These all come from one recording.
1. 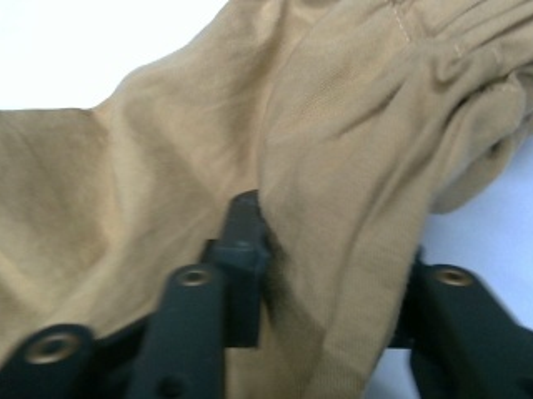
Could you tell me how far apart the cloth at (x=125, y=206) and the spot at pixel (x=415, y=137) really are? 88 millimeters.
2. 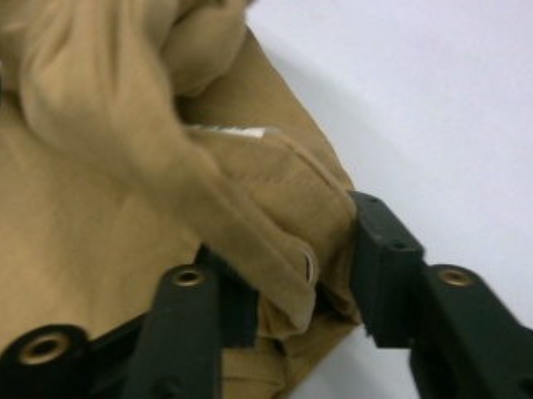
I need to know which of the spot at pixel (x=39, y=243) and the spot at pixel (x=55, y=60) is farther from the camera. The spot at pixel (x=39, y=243).
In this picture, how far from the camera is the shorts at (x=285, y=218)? 81 millimeters.
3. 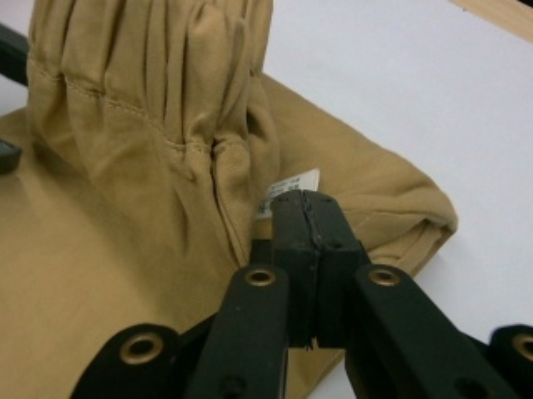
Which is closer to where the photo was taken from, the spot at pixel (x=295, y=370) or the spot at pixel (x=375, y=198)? The spot at pixel (x=295, y=370).
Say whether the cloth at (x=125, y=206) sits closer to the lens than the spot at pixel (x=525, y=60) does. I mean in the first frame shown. No.
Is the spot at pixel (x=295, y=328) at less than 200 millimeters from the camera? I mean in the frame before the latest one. Yes.
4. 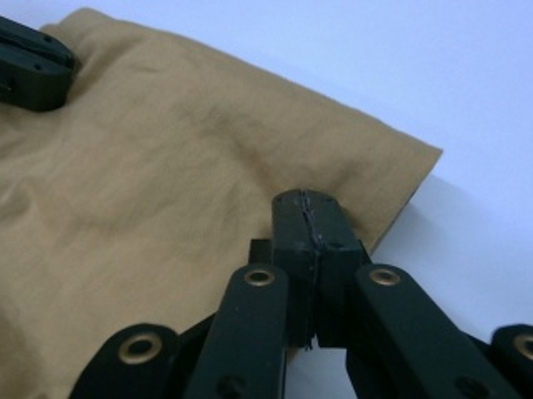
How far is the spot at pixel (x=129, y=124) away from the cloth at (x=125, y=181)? 26 millimeters.
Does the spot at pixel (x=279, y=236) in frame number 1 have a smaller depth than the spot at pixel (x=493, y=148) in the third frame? Yes.
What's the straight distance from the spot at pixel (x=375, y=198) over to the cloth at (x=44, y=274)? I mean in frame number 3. 134 millimeters.
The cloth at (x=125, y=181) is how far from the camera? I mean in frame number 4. 124 millimeters.
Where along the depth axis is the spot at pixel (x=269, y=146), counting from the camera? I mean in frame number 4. 113 millimeters.
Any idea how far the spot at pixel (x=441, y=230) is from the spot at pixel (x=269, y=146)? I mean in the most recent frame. 65 millimeters.
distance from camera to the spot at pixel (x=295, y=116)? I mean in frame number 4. 112 millimeters.
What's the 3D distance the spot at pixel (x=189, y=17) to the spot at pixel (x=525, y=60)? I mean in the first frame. 142 millimeters.
